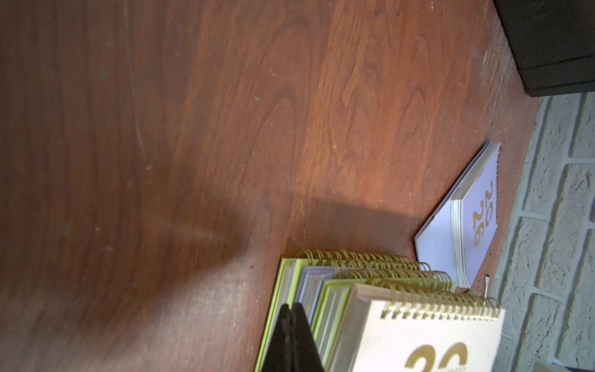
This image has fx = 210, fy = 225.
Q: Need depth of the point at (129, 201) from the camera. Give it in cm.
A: About 8 cm from the camera.
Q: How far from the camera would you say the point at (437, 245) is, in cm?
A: The depth is 24 cm.
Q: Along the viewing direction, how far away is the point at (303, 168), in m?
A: It's roughly 0.13 m from the lens.
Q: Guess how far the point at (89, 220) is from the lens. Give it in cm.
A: Estimated at 8 cm.
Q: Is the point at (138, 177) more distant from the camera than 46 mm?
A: Yes
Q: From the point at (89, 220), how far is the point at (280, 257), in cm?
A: That's roughly 9 cm.
